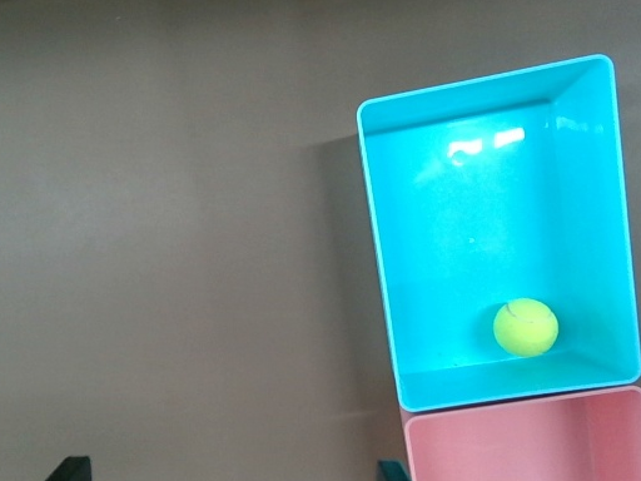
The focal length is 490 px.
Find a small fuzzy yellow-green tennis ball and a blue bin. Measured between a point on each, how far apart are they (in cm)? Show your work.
Small fuzzy yellow-green tennis ball: pixel (526, 325), depth: about 53.8 cm
Blue bin: pixel (496, 189), depth: about 56.5 cm
Difference across the image: about 15.8 cm
Depth difference = 56.5 - 53.8 = 2.7 cm
Straight-line distance = sqrt(difference across the image^2 + depth difference^2) = sqrt(15.8^2 + 2.7^2) = 16.0 cm
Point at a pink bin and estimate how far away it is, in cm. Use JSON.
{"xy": [546, 471], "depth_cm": 59.4}
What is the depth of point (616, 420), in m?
0.535
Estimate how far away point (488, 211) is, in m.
0.568
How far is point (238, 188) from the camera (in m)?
0.593
